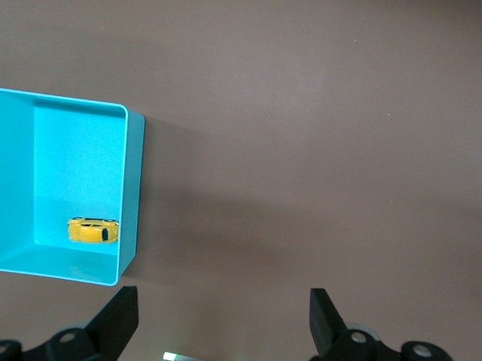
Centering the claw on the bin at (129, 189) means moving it 19.4 cm left and 2.1 cm up.
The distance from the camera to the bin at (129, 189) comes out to 52.0 cm.
